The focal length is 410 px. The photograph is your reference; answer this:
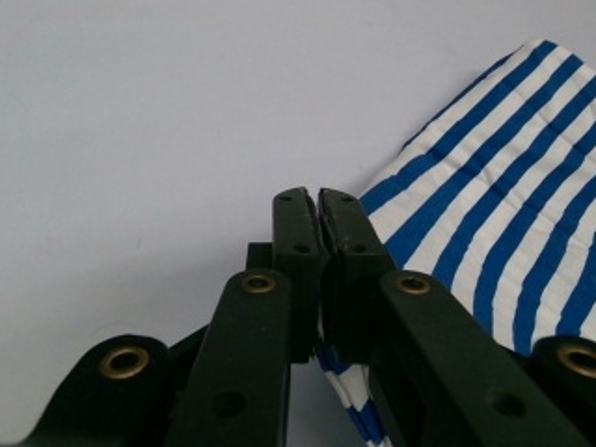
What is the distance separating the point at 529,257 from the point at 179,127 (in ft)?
0.609

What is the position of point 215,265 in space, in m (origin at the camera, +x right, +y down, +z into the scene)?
(-0.034, 0.017, 0.166)

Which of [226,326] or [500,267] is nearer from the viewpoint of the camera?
[226,326]

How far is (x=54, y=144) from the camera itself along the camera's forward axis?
17.5 cm

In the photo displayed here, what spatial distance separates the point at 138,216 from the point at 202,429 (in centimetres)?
13.6

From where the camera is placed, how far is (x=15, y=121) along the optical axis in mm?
176

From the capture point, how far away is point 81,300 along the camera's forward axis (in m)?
0.145

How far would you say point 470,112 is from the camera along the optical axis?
0.770ft

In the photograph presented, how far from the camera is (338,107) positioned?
0.780 feet

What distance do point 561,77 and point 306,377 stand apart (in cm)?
23.4

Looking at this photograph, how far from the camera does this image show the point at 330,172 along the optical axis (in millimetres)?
209

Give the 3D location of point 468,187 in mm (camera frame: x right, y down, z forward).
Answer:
(89, -19, 213)

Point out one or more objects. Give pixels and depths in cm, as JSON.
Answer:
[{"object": "striped cloth", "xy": [533, 213], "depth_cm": 21.8}]

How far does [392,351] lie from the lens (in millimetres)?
75

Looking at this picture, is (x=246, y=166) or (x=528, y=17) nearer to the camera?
(x=246, y=166)

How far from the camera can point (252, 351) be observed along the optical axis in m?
0.059

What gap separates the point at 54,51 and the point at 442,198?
0.696ft

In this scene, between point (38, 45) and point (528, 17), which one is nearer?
point (38, 45)
